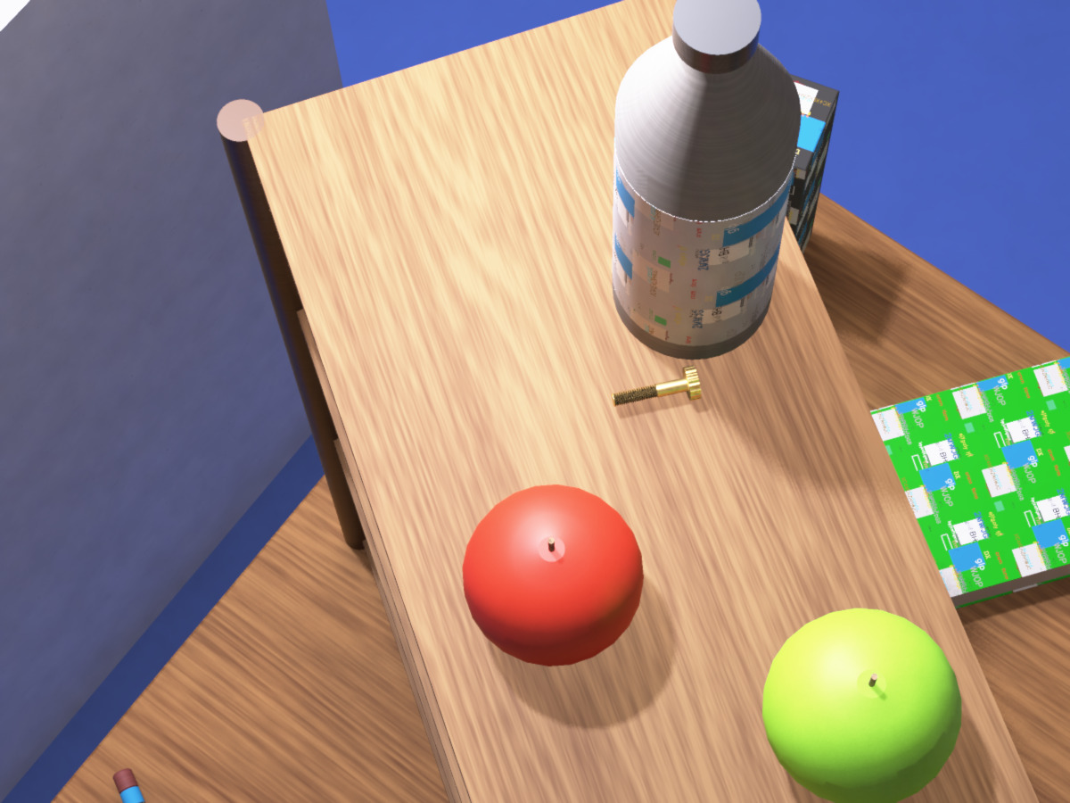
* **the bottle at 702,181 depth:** 843 millimetres
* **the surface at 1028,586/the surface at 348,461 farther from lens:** the surface at 1028,586
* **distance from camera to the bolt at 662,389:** 973 millimetres
